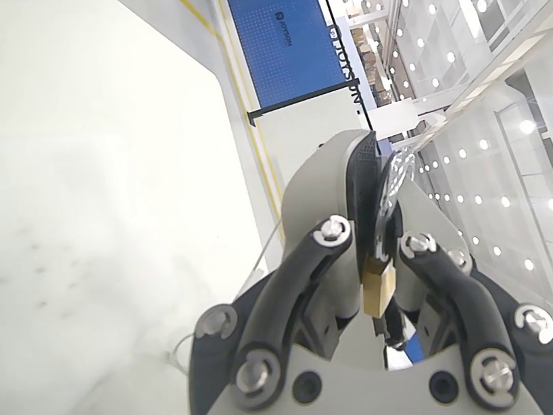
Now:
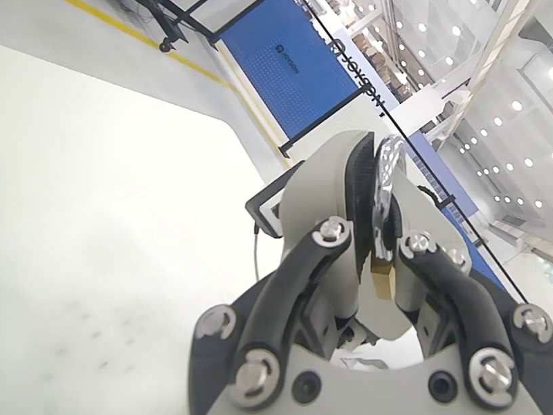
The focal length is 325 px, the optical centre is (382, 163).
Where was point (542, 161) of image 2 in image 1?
[490, 202]
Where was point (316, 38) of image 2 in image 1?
[319, 17]
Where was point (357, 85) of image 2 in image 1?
[345, 77]
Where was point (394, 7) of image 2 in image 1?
[400, 14]
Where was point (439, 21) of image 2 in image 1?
[438, 43]
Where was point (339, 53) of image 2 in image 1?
[335, 38]
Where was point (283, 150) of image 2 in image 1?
[251, 117]
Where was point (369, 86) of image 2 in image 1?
[356, 82]
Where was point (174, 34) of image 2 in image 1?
out of view
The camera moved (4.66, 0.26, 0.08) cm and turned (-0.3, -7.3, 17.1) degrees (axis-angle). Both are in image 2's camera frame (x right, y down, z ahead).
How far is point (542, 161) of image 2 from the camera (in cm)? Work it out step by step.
Same point in image 1: (490, 202)
Lens distortion: small
Corrected for the turn = (490, 202) rotated by (0.3, 7.3, -17.1) degrees = (545, 161)
Disparity in x = 545 - 542 = 3 px, too small to triangulate
Depth ≈ 645.9 cm
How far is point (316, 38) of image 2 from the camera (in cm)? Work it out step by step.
Same point in image 1: (319, 17)
Lens distortion: small
Corrected for the turn = (319, 17) rotated by (0.3, 7.3, -17.1) degrees = (321, 37)
Disparity in x = 321 - 316 = 5 px, too small to triangulate
Depth ≈ 325.3 cm
